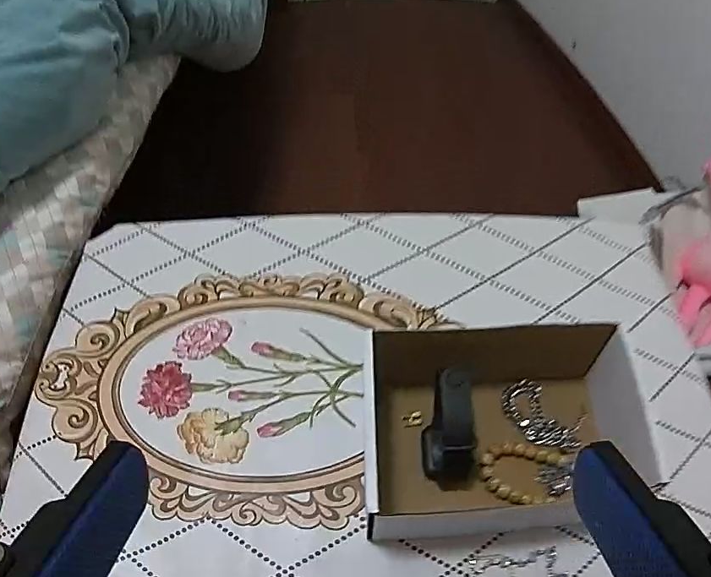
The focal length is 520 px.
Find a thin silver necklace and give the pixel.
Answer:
[527, 569]

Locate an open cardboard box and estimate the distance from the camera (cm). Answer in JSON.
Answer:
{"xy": [629, 396], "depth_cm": 30.1}

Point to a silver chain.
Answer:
[532,417]

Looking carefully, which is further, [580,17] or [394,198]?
[580,17]

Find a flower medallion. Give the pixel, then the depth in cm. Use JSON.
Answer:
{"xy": [227, 396], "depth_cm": 36.5}

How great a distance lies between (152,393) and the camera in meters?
0.366

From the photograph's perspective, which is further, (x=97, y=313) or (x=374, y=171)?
(x=374, y=171)

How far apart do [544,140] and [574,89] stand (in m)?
0.335

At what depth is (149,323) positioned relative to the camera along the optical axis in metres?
0.406

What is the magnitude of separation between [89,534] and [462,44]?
1891mm

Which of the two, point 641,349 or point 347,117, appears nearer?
point 641,349

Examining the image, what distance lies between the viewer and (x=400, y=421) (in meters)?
0.351

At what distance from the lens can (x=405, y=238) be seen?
1.526ft

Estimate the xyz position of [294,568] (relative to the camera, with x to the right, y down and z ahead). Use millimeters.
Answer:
(-38, 175, 289)

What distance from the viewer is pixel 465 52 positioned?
64.21 inches

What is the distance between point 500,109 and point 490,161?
0.869 ft

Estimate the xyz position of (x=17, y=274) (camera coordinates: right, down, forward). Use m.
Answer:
(-0.323, -0.014, 0.421)

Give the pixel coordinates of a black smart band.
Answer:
[451,421]

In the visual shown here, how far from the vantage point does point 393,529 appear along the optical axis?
27.2 centimetres

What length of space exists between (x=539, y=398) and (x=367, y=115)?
1160mm

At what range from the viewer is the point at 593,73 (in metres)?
1.350

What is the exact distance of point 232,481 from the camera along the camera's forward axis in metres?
0.324

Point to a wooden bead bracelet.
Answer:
(511, 468)
